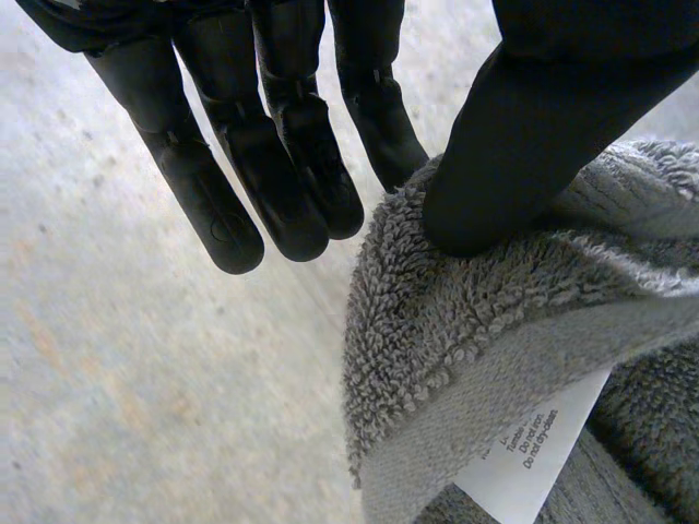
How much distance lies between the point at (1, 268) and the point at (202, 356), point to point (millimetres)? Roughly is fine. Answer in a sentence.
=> From the point at (1, 268) to the point at (202, 356) it is 310 mm.
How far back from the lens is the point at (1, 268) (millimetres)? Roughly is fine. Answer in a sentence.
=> The point at (1, 268) has a depth from the camera of 603 mm.
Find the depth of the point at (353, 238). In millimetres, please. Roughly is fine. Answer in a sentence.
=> The point at (353, 238) is at a depth of 720 mm.
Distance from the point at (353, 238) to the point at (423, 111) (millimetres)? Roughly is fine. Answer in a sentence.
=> Measured in 3D, the distance from the point at (423, 111) to the point at (353, 238) is 309 mm.
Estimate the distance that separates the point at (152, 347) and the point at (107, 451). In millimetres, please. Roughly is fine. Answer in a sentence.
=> A string stretched from the point at (152, 347) to the point at (107, 451) would measure 142 mm.
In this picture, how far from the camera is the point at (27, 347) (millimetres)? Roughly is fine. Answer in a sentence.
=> Relative to the camera, the point at (27, 347) sits at a depth of 578 mm.
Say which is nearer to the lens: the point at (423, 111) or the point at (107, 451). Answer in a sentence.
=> Of the point at (423, 111) and the point at (107, 451), the lower depth value goes to the point at (107, 451).
